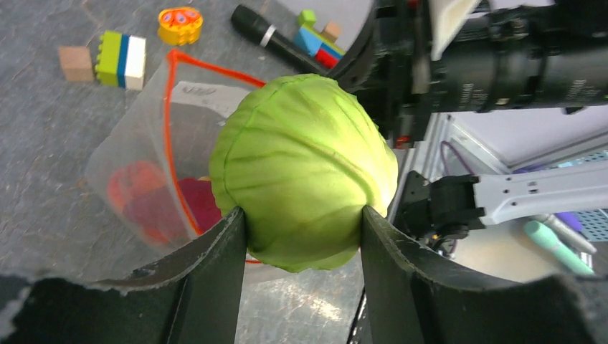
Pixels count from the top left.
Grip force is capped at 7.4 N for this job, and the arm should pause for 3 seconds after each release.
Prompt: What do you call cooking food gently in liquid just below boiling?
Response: simmering

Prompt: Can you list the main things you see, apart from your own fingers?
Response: green cabbage, clear bag, toy blocks, another robot arm

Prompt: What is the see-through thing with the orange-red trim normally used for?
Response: It is normally used to hold and store food or other items.

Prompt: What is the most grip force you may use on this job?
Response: I may use a grip force of up to 7.4 N.

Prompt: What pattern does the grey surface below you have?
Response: scattered speckles

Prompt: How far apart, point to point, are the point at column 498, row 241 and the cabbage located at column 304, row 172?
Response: 0.678 metres

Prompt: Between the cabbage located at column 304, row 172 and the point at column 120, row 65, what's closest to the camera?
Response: The cabbage located at column 304, row 172

